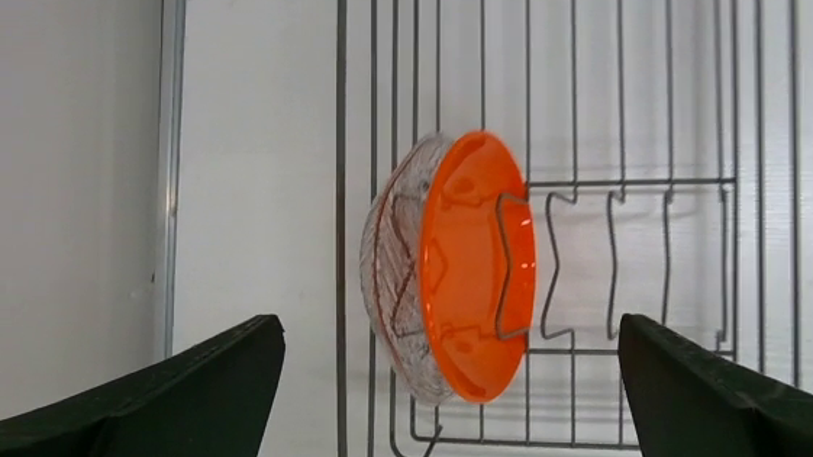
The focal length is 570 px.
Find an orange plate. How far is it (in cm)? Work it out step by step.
Position in the image: (461, 248)
Endpoints: (477, 132), (477, 402)
Span in the image = 402 - 132 = 270 px
Physical span ~ 14.1 cm
Distance = focal length * physical span / span in the image = 570 * 14.1 / 270 = 29.8 cm
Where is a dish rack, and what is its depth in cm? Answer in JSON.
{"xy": [648, 52], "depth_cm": 38.4}
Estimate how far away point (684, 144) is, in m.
0.381
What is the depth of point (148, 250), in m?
0.446
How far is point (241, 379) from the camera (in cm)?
12.6
